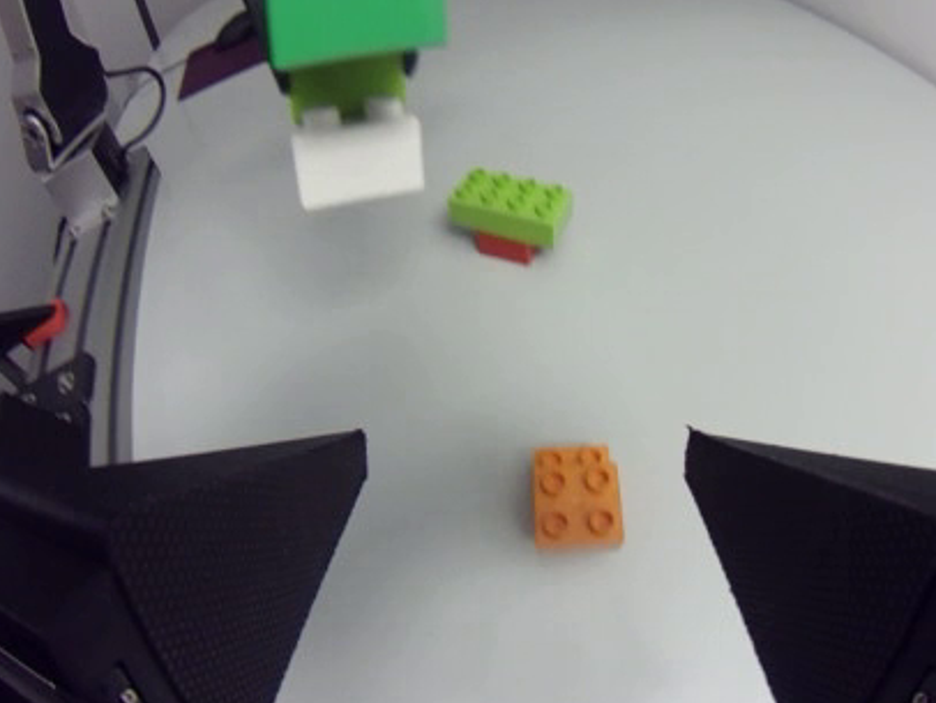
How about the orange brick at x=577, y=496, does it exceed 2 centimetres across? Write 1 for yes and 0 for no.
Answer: 1
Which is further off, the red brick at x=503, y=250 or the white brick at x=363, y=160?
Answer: The red brick.
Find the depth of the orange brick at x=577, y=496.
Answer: 18.0 centimetres.
